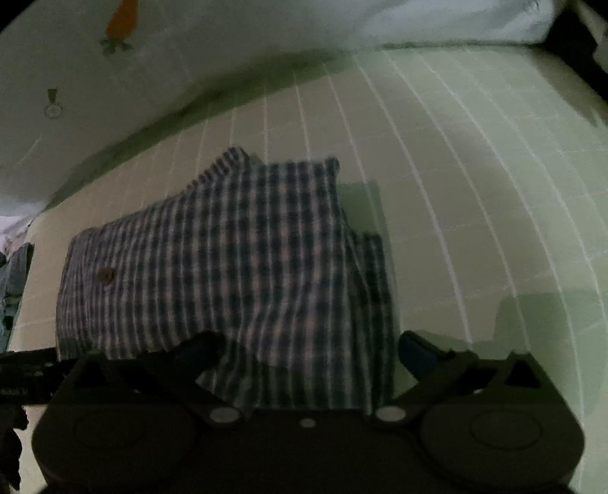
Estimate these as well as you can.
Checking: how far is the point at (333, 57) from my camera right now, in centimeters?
27.9
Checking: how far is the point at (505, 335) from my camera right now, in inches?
5.2
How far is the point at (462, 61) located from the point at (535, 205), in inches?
8.3
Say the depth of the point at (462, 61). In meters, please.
0.229
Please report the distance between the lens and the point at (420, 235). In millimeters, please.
173
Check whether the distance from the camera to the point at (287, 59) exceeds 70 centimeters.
No
